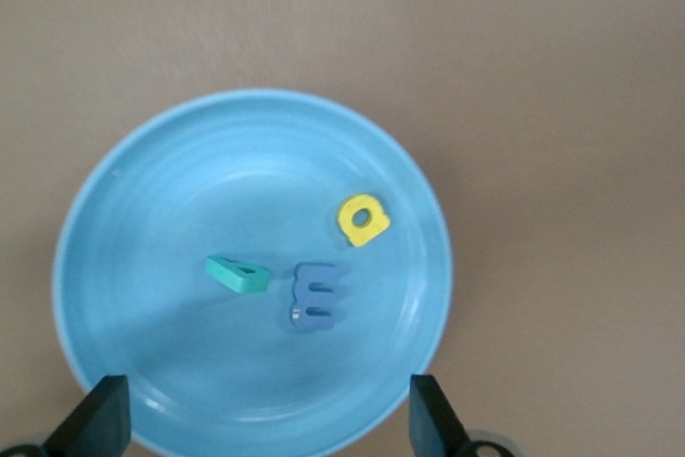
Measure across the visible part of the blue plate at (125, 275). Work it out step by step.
True size ≈ 19.7 cm
Opposite edges: (117, 146), (390, 413)
Apparent size = √((390 - 117)² + (413 - 146)²) = 382 px
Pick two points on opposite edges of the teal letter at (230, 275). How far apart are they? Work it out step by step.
True size ≈ 3.3 cm
Opposite edges: (206, 269), (268, 284)
Apparent size = √((268 - 206)² + (284 - 269)²) = 64 px
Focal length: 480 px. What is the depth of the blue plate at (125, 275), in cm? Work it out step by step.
Depth = focal length × true size / apparent size = 480 × 19.7 / 382 = 24.8 cm
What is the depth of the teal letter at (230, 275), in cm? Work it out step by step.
Depth = focal length × true size / apparent size = 480 × 3.3 / 64 = 24.8 cm
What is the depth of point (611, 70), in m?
0.281
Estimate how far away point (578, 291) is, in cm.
29.6
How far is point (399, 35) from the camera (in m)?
0.257
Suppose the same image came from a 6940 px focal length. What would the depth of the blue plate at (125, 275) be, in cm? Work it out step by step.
Depth = focal length × true size / apparent size = 6940 × 19.7 / 382 = 357.9 cm
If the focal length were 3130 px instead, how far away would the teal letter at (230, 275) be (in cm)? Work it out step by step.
Depth = focal length × true size / apparent size = 3130 × 3.3 / 64 = 161.4 cm
